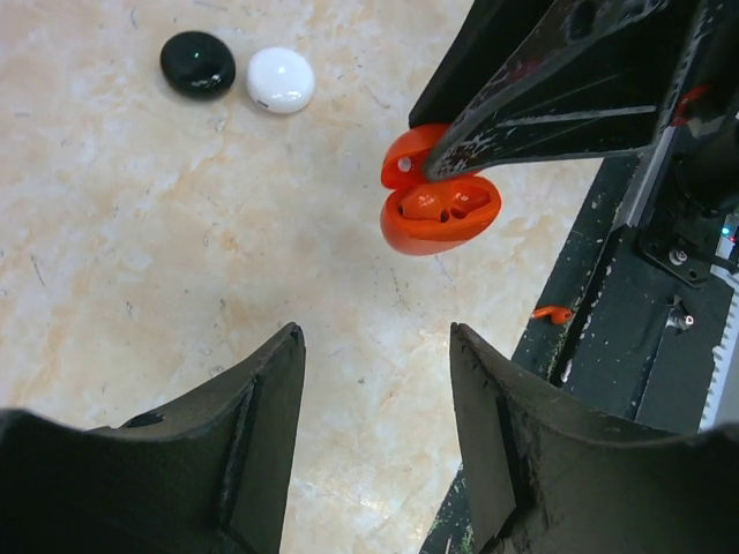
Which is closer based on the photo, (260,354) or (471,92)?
(260,354)

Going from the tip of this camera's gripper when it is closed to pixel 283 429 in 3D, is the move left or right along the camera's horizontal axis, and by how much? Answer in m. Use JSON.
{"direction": "left", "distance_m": 0.025}

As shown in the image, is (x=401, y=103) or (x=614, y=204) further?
(x=614, y=204)

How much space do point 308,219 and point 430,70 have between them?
17.1 centimetres

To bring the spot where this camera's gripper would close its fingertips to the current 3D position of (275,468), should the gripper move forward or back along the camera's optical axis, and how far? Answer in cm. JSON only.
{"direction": "back", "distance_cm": 4.2}

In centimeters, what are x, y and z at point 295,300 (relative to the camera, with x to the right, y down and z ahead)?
(-5.3, 1.5, 29.6)

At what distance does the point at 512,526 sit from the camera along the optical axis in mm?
79

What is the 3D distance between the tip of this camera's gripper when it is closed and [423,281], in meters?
0.177

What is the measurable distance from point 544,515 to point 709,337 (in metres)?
0.389

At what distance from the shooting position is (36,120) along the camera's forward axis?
0.284m

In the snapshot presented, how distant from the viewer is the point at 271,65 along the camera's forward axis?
0.316 meters

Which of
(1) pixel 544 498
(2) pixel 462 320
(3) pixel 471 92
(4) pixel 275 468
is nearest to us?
(1) pixel 544 498

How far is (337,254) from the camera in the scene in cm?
31.2

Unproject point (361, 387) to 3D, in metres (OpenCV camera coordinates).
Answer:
(-0.009, 0.071, 0.293)

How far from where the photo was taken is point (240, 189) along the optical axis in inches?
12.05

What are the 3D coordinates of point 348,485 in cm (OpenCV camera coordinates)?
(-1.7, 12.7, 27.5)

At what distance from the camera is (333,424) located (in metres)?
0.282

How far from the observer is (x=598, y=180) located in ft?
1.303

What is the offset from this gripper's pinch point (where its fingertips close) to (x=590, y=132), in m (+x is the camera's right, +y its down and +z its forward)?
(0.073, -0.069, 0.005)

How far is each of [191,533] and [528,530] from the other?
54 millimetres

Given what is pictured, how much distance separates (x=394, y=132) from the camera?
1.144 ft

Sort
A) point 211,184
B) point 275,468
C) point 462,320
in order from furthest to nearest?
point 462,320 → point 211,184 → point 275,468

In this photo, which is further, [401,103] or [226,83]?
[401,103]

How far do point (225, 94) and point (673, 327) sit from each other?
0.389 meters

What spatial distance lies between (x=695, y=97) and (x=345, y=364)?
0.226 meters

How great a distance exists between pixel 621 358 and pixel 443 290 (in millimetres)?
151

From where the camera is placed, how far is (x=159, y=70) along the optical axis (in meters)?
0.314
